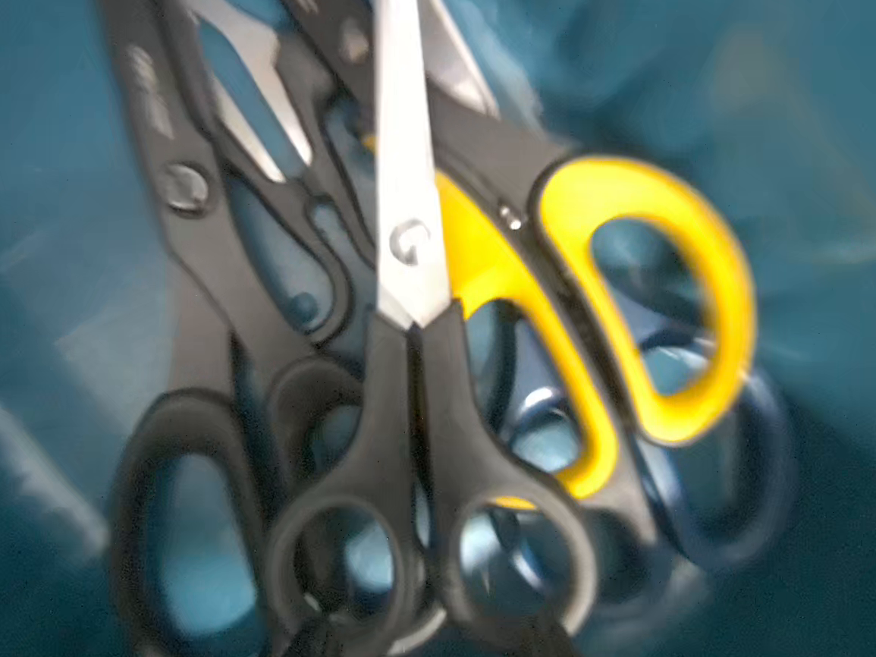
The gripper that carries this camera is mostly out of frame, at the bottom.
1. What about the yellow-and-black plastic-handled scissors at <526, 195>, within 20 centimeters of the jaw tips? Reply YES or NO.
YES
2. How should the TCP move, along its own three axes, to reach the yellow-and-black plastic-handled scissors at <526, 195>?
1.8 centimeters right / 7.1 centimeters up / 3.1 centimeters forward
